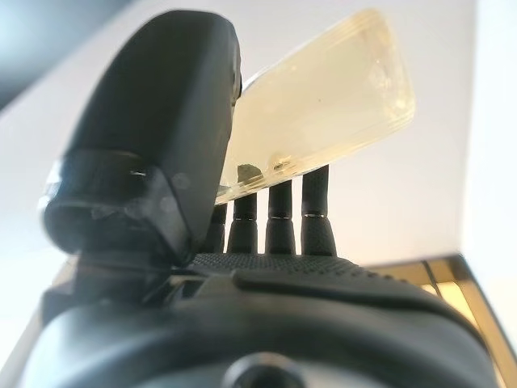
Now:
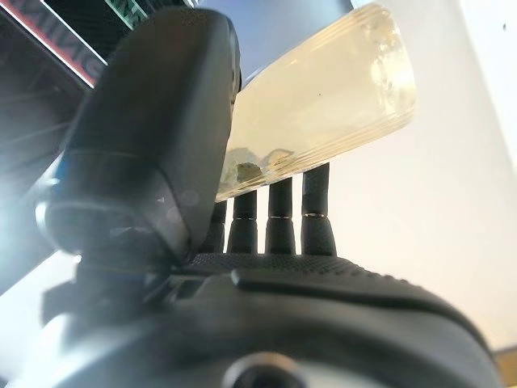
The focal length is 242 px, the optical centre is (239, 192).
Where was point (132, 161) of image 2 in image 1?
on the gripper
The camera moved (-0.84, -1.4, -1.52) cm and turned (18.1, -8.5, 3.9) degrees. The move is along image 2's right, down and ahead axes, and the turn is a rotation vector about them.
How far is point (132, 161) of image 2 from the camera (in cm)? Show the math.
In image 1: it moves with the camera, so can't triangulate
Estimated depth: about 4.5 cm
